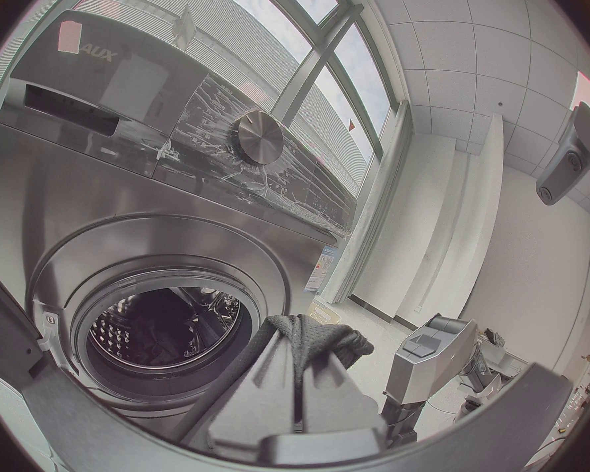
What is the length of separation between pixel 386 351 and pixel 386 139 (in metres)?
2.476

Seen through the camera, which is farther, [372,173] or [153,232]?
[372,173]

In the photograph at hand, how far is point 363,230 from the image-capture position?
74.48 inches

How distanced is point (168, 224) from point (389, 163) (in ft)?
7.489

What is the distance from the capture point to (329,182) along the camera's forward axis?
29.3 cm

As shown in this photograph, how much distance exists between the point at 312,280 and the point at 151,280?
29.5cm

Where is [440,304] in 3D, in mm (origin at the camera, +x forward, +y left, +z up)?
(1888, -2055, -976)

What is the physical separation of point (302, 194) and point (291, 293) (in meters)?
0.199

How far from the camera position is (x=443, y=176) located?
190.7 centimetres

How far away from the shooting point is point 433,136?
2.009 metres

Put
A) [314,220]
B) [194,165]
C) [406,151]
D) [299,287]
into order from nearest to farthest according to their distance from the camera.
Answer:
[194,165] < [314,220] < [299,287] < [406,151]

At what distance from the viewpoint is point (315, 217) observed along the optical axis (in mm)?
284

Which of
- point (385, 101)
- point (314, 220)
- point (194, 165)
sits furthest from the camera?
point (385, 101)

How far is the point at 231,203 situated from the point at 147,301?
1.579 ft

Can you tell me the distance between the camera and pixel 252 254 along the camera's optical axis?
0.241 m

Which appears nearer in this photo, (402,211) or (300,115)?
(300,115)

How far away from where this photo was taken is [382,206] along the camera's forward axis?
205.6 centimetres

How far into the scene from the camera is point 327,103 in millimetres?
1216

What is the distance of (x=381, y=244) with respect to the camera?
92.14 inches

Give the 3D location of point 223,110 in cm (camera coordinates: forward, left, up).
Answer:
(13.8, 7.0, 12.4)

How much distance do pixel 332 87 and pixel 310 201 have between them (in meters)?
1.544

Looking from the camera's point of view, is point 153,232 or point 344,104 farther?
point 344,104

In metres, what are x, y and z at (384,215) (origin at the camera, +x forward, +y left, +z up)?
(2.253, -1.265, 0.281)
